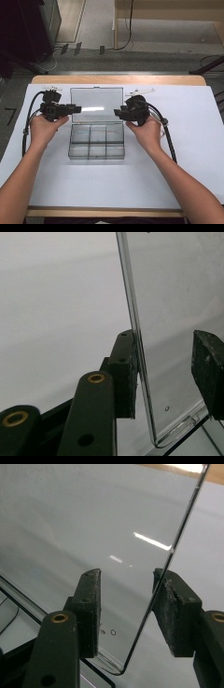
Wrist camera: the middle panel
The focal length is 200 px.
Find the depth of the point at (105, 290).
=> 21.3 cm.
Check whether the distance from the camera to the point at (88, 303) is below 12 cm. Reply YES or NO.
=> NO.
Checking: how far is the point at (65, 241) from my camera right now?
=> 23.3 cm.
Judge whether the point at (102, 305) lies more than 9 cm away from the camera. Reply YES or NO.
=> YES.
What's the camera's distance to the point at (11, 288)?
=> 19.2 cm.
